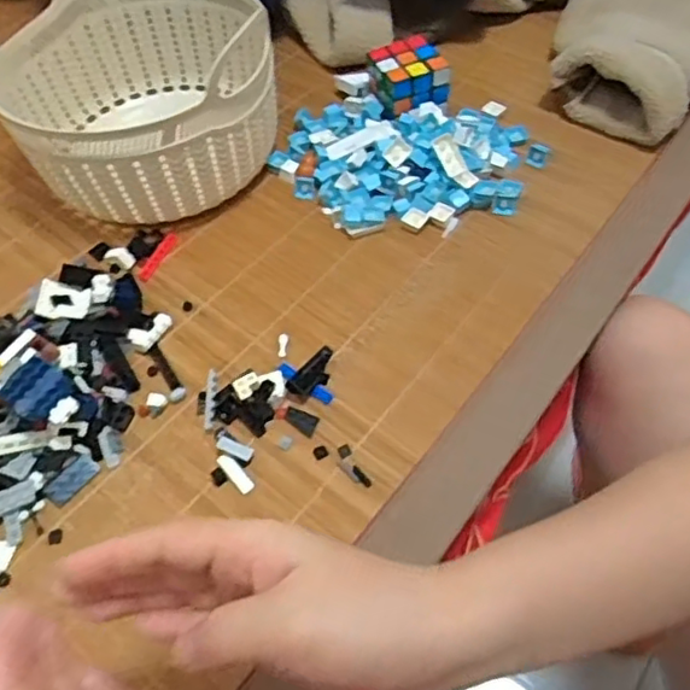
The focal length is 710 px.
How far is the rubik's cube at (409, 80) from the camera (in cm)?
68.0
